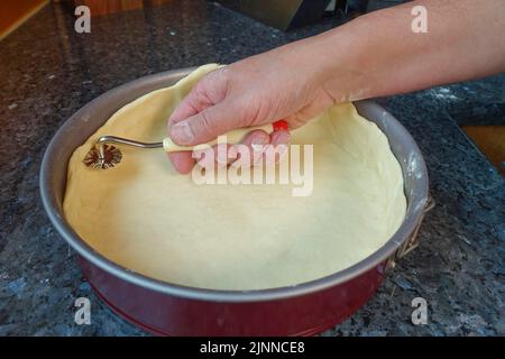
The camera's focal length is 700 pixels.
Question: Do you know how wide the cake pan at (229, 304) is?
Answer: 8.6 inches

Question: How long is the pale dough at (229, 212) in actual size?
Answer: 9.6 inches

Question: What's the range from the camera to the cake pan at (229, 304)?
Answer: 15.4 inches

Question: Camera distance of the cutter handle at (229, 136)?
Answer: 20.1 inches

